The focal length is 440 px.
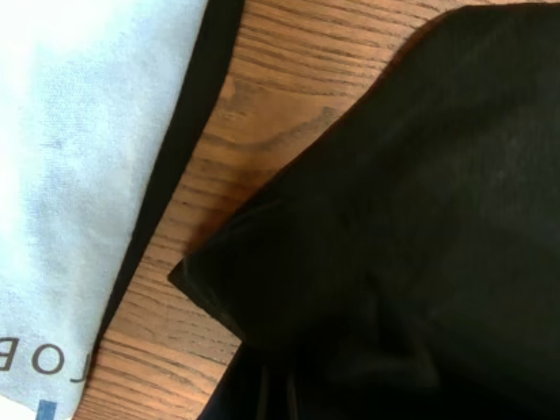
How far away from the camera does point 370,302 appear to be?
0.631 feet

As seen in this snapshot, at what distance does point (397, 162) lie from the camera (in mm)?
176

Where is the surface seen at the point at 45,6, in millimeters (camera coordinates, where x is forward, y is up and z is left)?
(155, 73, 84)

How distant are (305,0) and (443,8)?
5.1 centimetres

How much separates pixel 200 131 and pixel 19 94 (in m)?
0.068

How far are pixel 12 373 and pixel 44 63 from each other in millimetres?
129

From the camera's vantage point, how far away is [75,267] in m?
0.182

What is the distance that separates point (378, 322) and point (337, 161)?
7.4 centimetres

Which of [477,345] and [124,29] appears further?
[477,345]

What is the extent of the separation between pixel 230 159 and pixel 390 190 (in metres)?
0.066

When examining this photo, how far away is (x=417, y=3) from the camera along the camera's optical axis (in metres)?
0.159

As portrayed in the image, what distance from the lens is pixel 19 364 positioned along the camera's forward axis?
0.618ft

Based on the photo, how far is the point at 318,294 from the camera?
7.63 inches

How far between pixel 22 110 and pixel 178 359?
0.402 feet

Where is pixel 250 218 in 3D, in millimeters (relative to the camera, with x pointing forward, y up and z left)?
(184, -3, 12)

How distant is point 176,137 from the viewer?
0.172 metres

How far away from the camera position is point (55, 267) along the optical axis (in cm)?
18.1

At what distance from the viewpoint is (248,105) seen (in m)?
0.173

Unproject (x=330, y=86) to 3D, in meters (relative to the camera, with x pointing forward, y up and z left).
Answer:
(0.168, 0.047, -0.020)

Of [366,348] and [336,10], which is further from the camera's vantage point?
[366,348]
